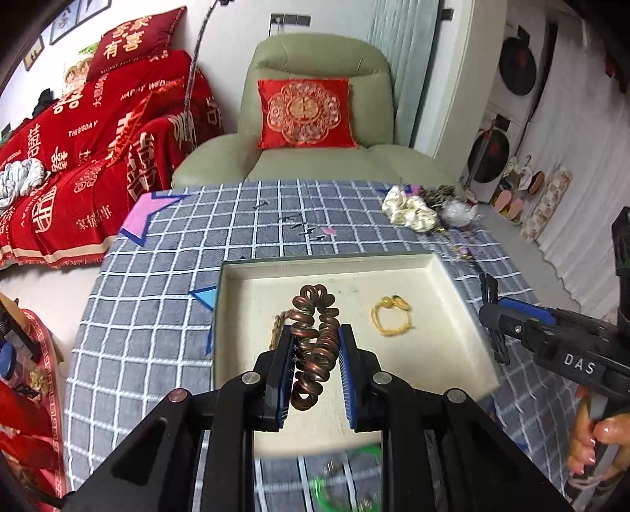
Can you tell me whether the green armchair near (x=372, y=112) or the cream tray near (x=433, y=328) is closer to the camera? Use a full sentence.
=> In this photo, of the green armchair near (x=372, y=112) and the cream tray near (x=433, y=328), the one closer to the camera is the cream tray.
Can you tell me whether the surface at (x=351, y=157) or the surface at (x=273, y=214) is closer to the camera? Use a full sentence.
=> In this photo, of the surface at (x=351, y=157) and the surface at (x=273, y=214), the one closer to the camera is the surface at (x=273, y=214).
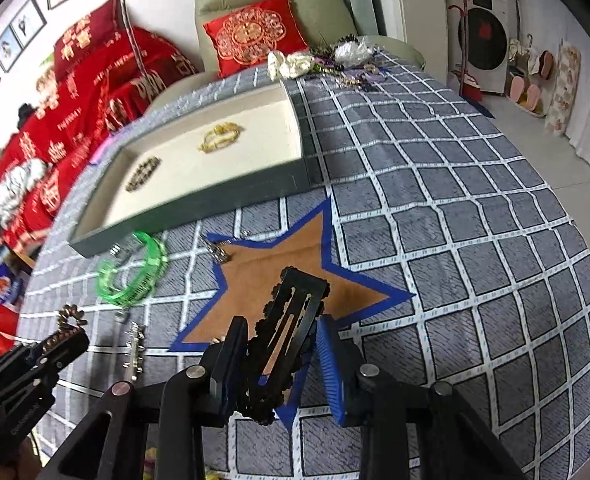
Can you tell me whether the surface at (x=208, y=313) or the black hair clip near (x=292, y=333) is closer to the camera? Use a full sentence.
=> In this photo, of the surface at (x=208, y=313) and the black hair clip near (x=292, y=333), the one closer to the camera is the black hair clip near (x=292, y=333).
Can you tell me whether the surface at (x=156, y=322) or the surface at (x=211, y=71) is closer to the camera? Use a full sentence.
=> In this photo, of the surface at (x=156, y=322) and the surface at (x=211, y=71), the one closer to the camera is the surface at (x=156, y=322).
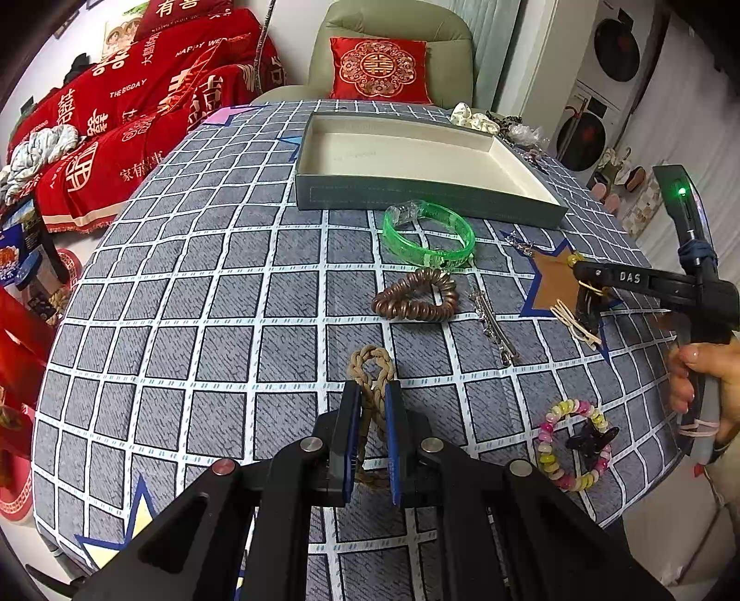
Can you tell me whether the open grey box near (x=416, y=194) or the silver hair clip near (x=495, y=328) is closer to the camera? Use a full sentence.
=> In this photo, of the open grey box near (x=416, y=194) and the silver hair clip near (x=495, y=328), the one closer to the camera is the silver hair clip.
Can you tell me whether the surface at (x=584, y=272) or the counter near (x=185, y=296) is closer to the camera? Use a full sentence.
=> In this photo, of the surface at (x=584, y=272) and the counter near (x=185, y=296), the one closer to the camera is the counter near (x=185, y=296).
